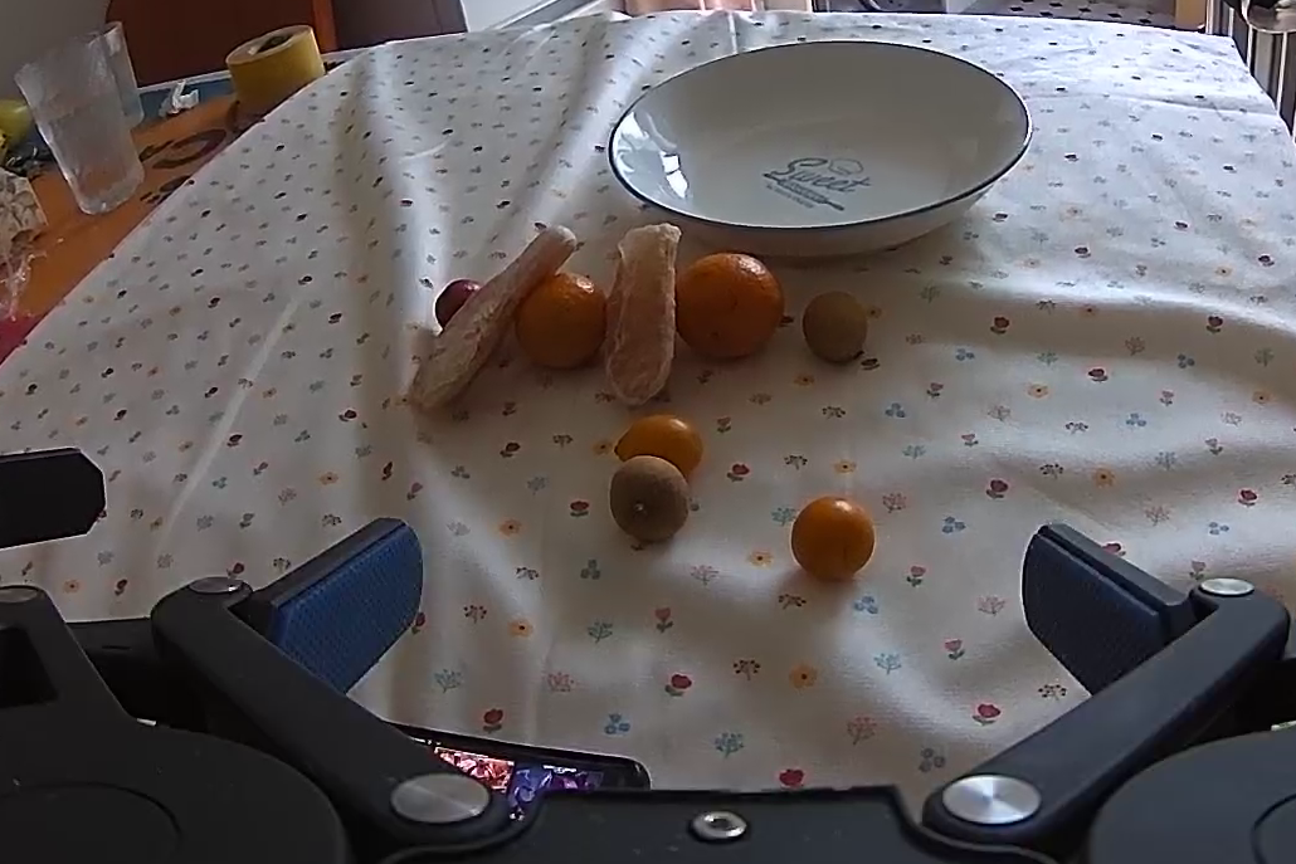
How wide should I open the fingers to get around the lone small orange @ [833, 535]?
25 millimeters
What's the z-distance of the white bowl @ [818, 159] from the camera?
485 millimeters
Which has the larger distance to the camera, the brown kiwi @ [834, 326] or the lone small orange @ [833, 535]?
the brown kiwi
